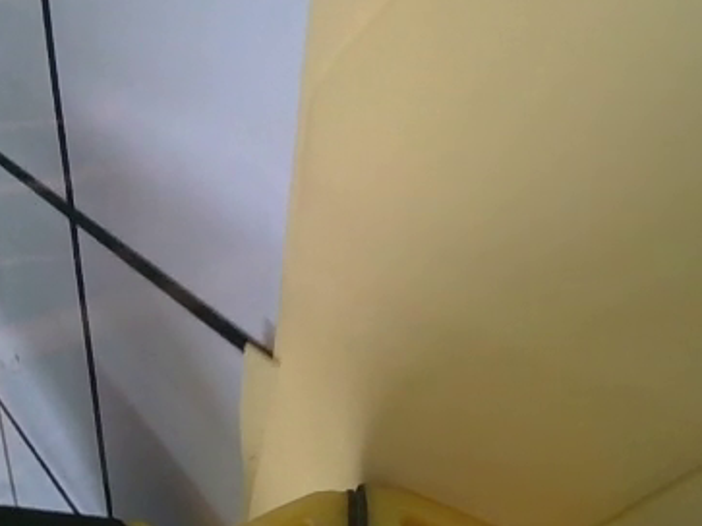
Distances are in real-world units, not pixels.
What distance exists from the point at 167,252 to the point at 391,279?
0.182 feet

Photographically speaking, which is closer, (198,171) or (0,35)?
(198,171)

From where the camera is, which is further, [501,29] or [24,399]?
[24,399]

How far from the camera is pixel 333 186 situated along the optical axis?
88 mm

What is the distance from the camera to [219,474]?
0.13 m

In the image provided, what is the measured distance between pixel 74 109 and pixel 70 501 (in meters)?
0.13

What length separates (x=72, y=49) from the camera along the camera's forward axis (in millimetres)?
136

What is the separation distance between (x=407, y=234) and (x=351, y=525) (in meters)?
0.03

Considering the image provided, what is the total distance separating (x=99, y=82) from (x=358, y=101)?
6.9 centimetres

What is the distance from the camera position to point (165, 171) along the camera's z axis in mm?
120

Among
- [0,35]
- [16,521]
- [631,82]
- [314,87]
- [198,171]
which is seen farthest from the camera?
[0,35]

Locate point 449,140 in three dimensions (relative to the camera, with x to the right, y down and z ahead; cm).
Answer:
(0.9, -1.2, 7.2)

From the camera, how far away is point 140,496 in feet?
0.56

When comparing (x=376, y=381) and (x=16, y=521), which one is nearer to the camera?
(x=376, y=381)

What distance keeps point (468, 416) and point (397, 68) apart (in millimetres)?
36

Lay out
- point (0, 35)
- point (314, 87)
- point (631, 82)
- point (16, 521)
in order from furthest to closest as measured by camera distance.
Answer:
point (0, 35)
point (16, 521)
point (314, 87)
point (631, 82)

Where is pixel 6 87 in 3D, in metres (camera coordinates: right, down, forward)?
(-0.079, -0.040, 0.172)

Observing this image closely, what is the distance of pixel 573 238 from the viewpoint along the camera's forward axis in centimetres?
6.4

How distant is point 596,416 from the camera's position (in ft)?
0.22

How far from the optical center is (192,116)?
0.11m

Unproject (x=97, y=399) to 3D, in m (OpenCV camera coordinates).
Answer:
(-0.059, 0.032, 0.178)

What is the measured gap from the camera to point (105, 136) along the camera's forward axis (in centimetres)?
13.5
